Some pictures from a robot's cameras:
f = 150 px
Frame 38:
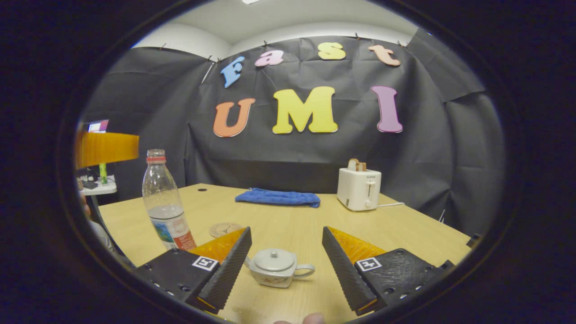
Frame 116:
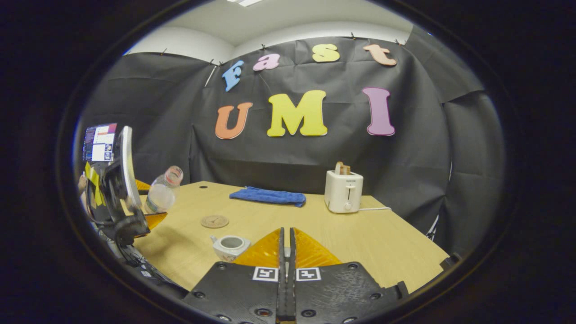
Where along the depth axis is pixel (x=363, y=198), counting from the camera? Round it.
66 centimeters
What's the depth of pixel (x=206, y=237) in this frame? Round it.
28 centimeters
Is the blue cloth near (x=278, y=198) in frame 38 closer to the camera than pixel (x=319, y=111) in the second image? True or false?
true
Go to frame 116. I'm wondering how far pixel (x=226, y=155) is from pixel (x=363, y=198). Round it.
91 centimeters
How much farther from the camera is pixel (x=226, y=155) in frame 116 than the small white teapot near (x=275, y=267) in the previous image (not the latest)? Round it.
80 centimeters
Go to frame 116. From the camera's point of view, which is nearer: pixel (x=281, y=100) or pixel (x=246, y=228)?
pixel (x=246, y=228)
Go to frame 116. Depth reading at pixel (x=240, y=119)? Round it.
92 centimeters
